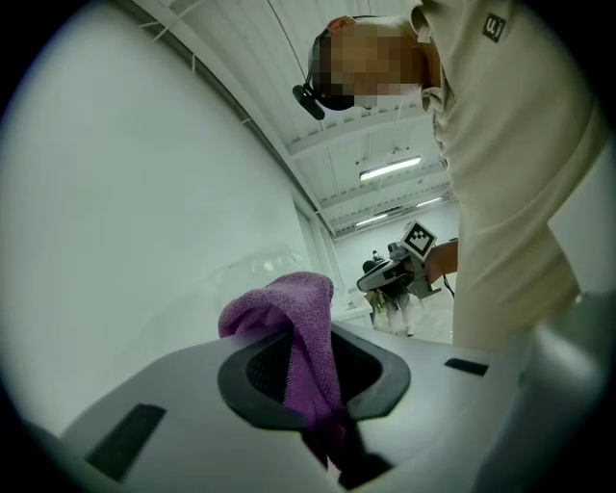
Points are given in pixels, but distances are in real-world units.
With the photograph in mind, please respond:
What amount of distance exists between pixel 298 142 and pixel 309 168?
0.744m

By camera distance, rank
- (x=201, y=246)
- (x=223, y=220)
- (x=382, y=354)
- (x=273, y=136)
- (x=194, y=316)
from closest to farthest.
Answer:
(x=382, y=354) → (x=194, y=316) → (x=201, y=246) → (x=223, y=220) → (x=273, y=136)

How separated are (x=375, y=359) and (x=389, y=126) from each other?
320.1 centimetres

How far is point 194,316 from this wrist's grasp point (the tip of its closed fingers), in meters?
0.428

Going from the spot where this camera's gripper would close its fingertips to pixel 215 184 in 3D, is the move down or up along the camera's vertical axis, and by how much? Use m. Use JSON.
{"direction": "up", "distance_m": 0.361}

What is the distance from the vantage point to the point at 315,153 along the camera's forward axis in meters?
2.307

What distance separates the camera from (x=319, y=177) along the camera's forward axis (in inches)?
122.10

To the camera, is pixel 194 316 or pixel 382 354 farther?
pixel 194 316

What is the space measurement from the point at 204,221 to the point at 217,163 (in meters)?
0.421

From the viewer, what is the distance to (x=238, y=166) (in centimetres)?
90.5

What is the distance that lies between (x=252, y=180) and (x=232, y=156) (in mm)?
247

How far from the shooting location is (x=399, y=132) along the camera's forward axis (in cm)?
213.4

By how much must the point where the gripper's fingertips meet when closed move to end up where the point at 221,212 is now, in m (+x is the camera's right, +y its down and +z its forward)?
(-0.410, -0.214, 0.505)

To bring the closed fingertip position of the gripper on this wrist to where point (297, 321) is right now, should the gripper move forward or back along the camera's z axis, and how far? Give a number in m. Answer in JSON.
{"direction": "back", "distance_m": 0.031}

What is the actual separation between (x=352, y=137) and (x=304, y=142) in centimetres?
84.4

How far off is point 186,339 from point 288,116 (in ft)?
7.278

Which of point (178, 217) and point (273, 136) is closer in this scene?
point (178, 217)

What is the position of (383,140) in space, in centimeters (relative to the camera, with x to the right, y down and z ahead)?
(151.3, -211.9, 231.0)

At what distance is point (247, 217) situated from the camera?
0.833m

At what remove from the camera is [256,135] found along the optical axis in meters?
1.576

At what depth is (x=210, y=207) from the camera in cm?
54.7

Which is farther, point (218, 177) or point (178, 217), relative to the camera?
point (218, 177)

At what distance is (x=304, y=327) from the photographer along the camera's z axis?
0.256ft

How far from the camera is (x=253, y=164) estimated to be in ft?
3.927

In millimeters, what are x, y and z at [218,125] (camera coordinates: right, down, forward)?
(-635, -859, 753)

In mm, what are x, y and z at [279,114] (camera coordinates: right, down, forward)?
(-338, -1609, 1383)

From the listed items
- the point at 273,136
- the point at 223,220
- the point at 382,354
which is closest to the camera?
the point at 382,354
